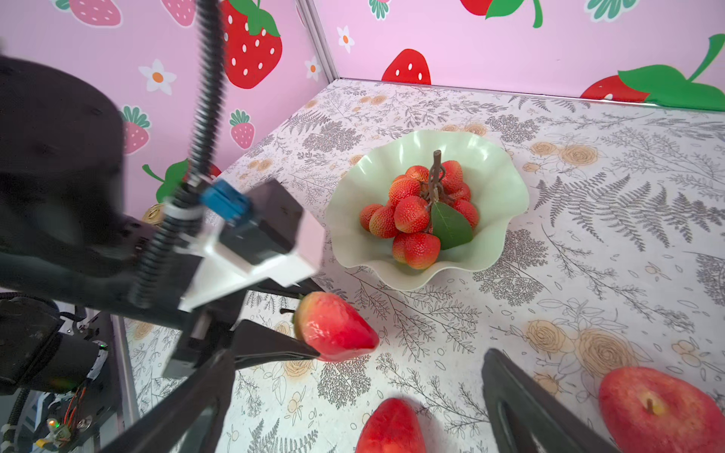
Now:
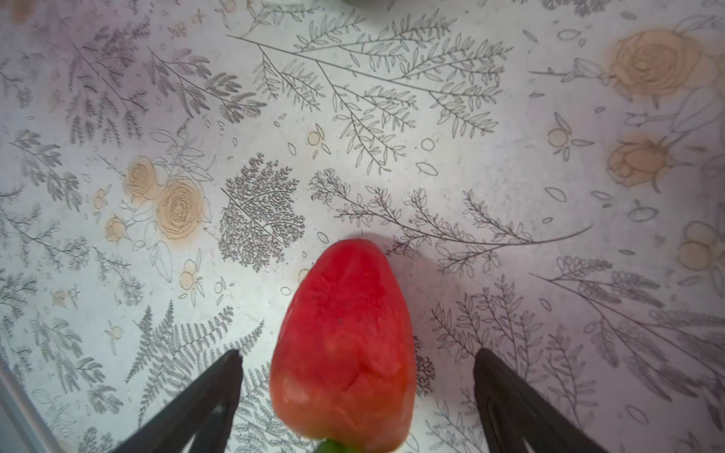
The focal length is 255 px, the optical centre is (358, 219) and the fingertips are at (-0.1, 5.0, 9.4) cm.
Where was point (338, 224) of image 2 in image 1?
[390, 388]
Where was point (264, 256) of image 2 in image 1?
[343, 399]
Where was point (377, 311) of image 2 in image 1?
[410, 439]
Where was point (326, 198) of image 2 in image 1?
[384, 370]
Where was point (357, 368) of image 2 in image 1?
out of view
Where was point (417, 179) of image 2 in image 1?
[434, 370]
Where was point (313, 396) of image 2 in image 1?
out of view
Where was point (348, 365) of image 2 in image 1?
out of view
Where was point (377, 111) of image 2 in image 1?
[416, 327]
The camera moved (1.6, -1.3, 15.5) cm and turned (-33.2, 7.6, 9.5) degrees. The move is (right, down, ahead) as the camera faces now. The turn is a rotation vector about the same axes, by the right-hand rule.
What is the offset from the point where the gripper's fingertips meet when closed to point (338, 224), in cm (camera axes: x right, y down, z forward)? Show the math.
Match in image 1: (390, 388)
Lens distortion: small, but non-square pixels can throw off triangulation
Depth ≈ 13.5 cm
Right of the camera = (x − centre x) × depth ÷ focal length = (338 − 358) × 13.5 ÷ 255 = -1.1 cm
Down from the camera = (y − centre y) × depth ÷ focal length = (224 − 219) × 13.5 ÷ 255 = 0.3 cm
From the fingertips = (right, down, depth) − fingertips = (-1.1, 0.3, 13.5) − (-0.1, 5.0, 9.4) = (-1.0, -4.7, 4.1) cm
If I closed now, would that point be between the fingertips? no
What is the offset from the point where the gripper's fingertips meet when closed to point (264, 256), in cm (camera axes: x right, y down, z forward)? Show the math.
Match in image 1: (343, 399)
Lens distortion: small
With the camera's turn undone = (343, 399) rotated by (33.2, -7.6, -9.5) degrees = (328, 232)
Shift in x = 328 − 264 = 64 px
Pixels from centre = 328 − 358 = -30 px
Depth = (focal length × move right − pixels from centre × move ahead) ÷ shift = (255 × 1.6 − (-30) × 15.5) ÷ 64 = (408 − (-465)) ÷ 64 = 873 ÷ 64 = 13.6 cm
Right of the camera ≈ -5.0 cm
Down from the camera ≈ 1.8 cm
From the fingertips = (right, down, depth) − fingertips = (-5.0, 1.8, 13.6) − (-0.1, 5.0, 9.4) = (-4.9, -3.2, 4.2) cm
If I closed now, would that point be between the fingertips? no
